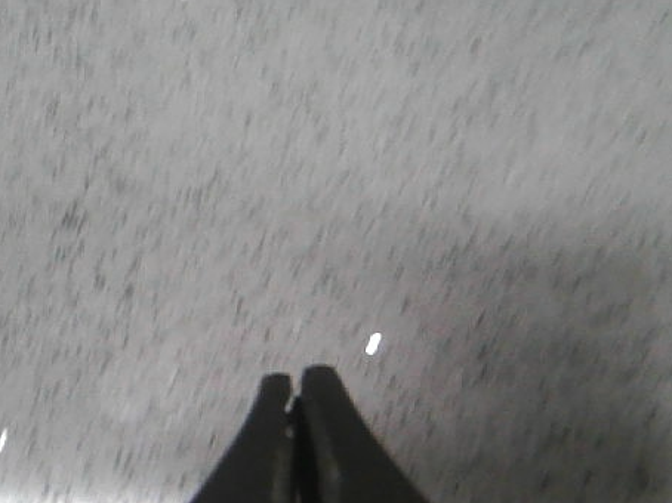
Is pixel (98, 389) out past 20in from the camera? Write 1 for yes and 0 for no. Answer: 0
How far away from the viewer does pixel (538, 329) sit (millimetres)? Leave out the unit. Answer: 265
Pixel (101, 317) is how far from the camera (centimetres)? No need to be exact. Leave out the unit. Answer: 27
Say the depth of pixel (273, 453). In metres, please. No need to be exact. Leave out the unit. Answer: 0.09
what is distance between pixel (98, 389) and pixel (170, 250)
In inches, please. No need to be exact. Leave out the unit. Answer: 2
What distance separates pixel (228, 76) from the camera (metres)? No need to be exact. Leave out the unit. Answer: 0.29
